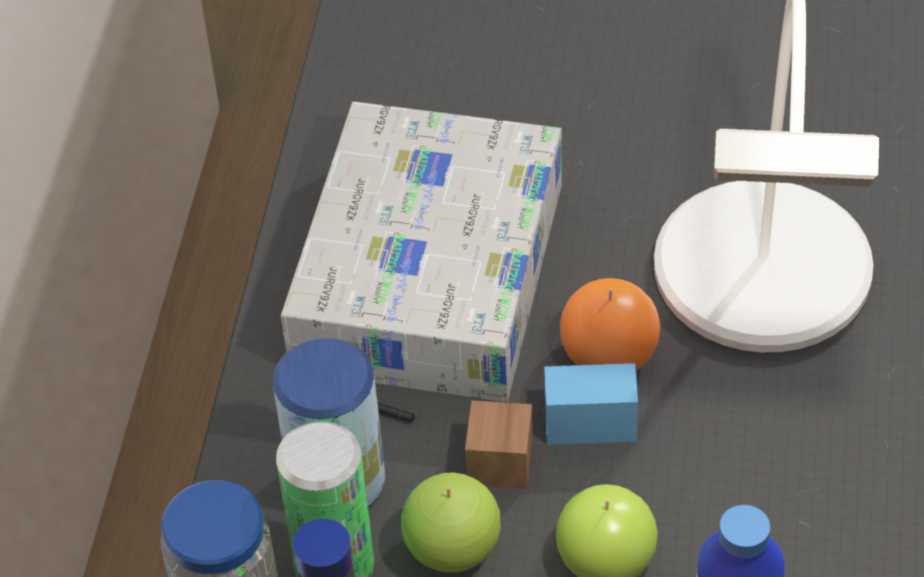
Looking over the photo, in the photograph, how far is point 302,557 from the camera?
1213 millimetres

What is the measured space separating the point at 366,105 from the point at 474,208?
133mm

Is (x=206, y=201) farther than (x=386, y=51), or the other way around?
(x=206, y=201)

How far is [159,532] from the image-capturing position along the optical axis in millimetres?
2677

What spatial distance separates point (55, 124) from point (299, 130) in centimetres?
63.8

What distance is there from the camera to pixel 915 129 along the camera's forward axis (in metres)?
1.799

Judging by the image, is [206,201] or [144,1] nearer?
[144,1]

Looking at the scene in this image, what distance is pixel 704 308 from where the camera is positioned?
167.2cm

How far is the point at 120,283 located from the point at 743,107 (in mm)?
1075

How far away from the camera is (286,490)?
57.65 inches

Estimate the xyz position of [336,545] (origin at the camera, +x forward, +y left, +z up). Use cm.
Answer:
(121.7, 6.5, -13.4)

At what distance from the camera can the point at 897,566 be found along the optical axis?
1549mm

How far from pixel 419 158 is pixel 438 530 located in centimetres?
32.1

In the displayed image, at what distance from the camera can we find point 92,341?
2.598m

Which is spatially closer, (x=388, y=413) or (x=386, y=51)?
(x=388, y=413)

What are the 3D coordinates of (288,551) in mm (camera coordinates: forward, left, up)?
(1574, 117, -177)

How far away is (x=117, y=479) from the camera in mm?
2727
